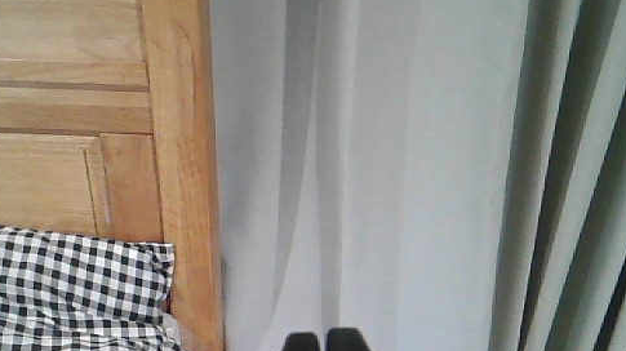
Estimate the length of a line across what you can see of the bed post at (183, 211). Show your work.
Actual span ≈ 7.0 cm
Edge pixels: (161, 213), (217, 210)
Span in pixels = √((217 − 161)² + (213 − 210)²) = 56 px
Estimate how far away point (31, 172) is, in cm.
78.9
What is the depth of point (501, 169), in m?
0.866
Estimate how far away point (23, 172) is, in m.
0.789
